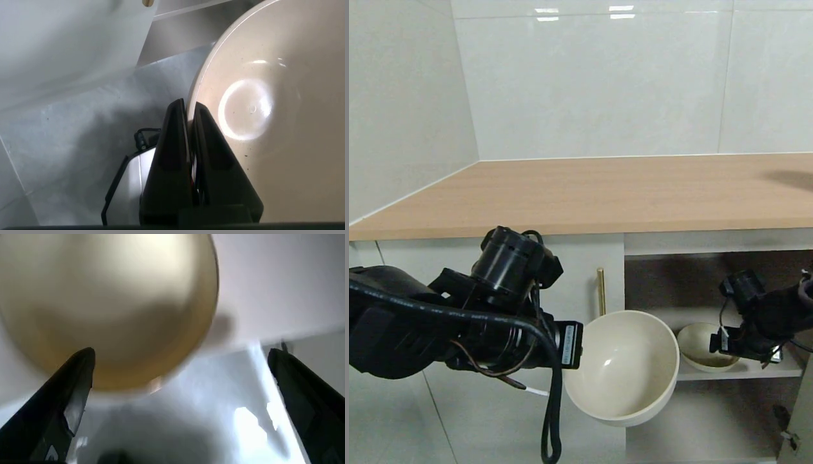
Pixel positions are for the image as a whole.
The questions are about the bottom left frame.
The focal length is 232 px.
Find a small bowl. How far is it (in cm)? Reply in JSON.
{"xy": [104, 297], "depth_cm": 18.3}
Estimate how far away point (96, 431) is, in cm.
61.3
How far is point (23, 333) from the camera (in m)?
0.17
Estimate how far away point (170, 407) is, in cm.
58.7
